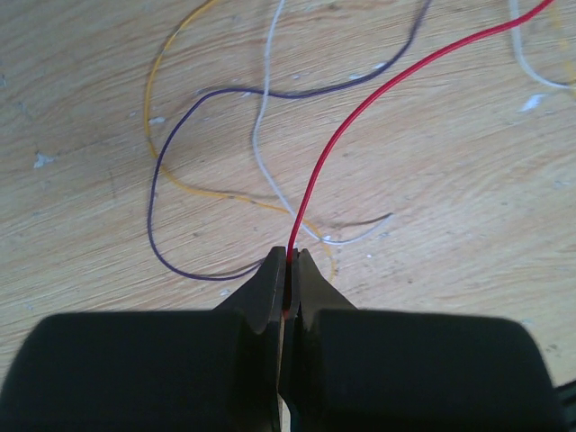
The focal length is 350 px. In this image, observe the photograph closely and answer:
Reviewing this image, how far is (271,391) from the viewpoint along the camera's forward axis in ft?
0.21

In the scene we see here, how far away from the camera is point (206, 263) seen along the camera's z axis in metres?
0.23

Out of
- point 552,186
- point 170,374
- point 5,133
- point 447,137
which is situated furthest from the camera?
point 552,186

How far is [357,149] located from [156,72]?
123mm

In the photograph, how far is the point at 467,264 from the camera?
9.97 inches

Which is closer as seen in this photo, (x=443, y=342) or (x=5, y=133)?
(x=443, y=342)

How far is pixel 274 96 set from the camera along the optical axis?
201 millimetres

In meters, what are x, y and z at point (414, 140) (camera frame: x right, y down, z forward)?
(0.079, -0.048, 0.220)

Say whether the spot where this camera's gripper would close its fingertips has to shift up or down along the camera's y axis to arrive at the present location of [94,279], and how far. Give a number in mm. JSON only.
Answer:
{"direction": "down", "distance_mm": 21}

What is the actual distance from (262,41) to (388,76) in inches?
2.98

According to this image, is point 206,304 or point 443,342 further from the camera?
point 206,304

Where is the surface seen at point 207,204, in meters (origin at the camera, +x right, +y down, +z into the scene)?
(-0.049, -0.007, 0.214)

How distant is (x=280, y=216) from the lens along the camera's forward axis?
223mm

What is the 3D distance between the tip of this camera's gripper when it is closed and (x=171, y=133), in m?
0.09

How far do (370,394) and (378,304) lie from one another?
236mm

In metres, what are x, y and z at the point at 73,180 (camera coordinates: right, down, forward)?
(-0.123, -0.021, 0.199)

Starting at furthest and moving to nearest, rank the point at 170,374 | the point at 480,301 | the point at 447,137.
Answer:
1. the point at 480,301
2. the point at 447,137
3. the point at 170,374

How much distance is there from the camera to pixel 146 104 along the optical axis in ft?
0.63

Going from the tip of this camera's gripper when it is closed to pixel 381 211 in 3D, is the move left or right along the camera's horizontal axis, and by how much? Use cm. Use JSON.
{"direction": "right", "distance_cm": 6.7}

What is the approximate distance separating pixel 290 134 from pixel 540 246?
0.668 feet

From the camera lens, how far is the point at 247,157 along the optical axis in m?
0.21

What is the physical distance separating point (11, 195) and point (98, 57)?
0.09m

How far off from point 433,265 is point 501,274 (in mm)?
57

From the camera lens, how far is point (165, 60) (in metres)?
0.19

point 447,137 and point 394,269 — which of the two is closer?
point 447,137

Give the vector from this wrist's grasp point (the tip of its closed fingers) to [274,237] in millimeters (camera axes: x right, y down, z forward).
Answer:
(-3, -5, 77)

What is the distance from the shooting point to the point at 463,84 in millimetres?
214
